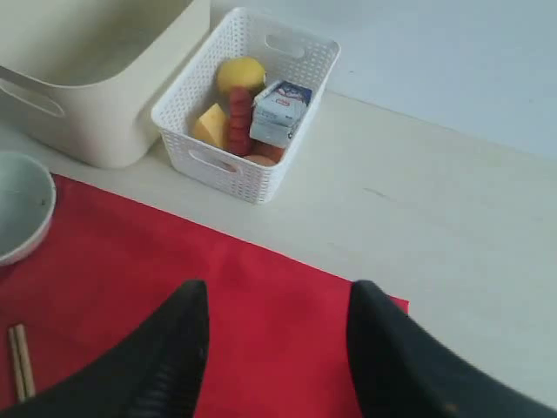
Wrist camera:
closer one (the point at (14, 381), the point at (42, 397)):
The point at (42, 397)
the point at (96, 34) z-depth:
0.572 metres
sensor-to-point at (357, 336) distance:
0.108 metres
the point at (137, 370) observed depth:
0.073 metres
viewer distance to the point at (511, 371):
0.424 metres
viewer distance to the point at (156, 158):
0.516 metres
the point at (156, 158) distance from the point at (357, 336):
0.446 metres
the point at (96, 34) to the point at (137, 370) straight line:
0.593 metres
